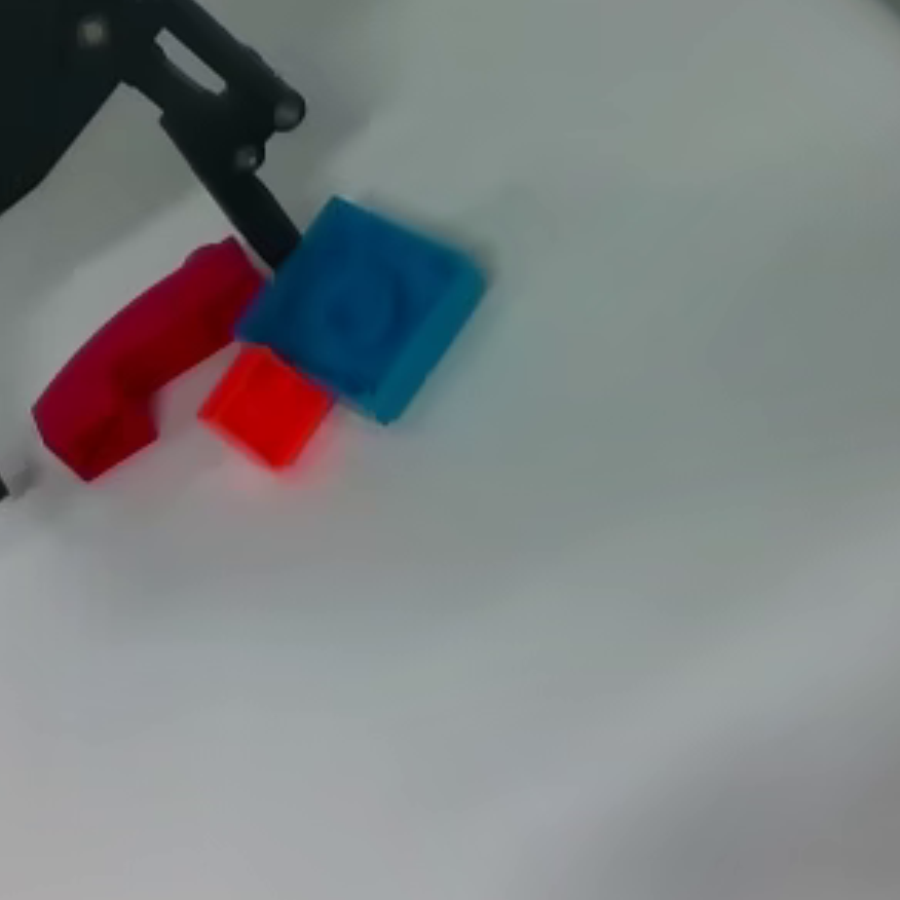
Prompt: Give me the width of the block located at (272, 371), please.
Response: 1.9 cm.

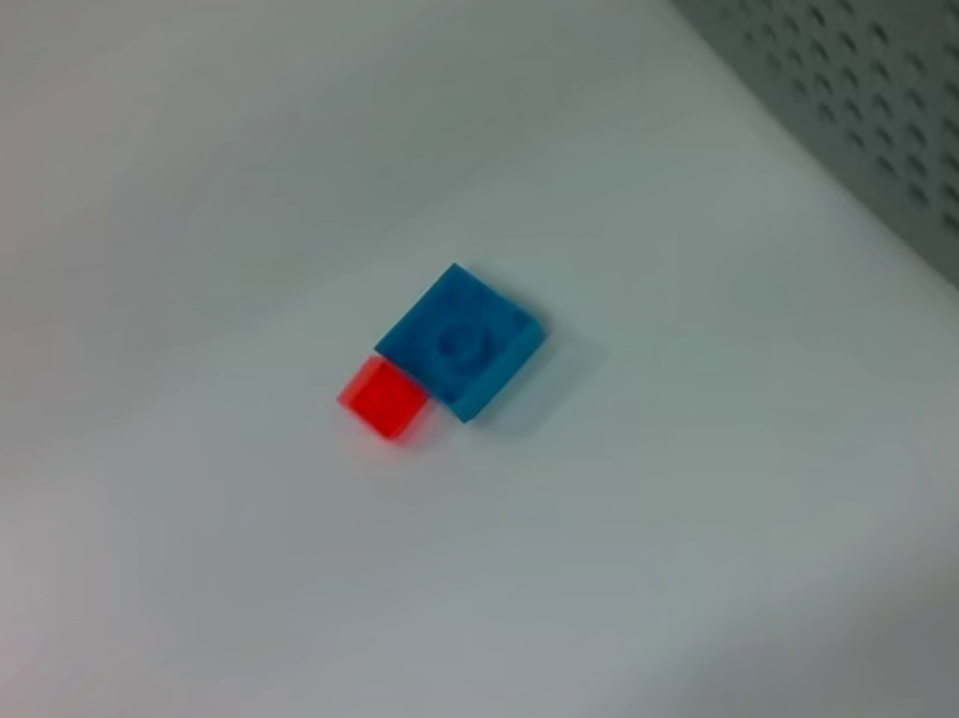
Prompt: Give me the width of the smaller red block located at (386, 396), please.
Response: 1.9 cm.

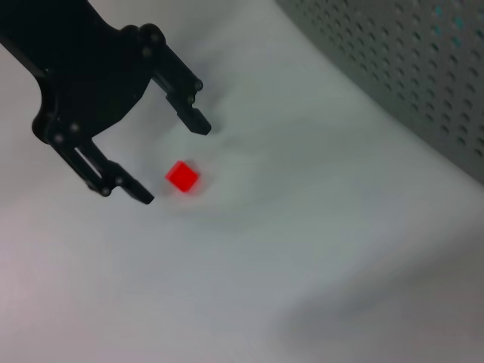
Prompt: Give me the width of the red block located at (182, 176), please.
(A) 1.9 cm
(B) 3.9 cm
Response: A

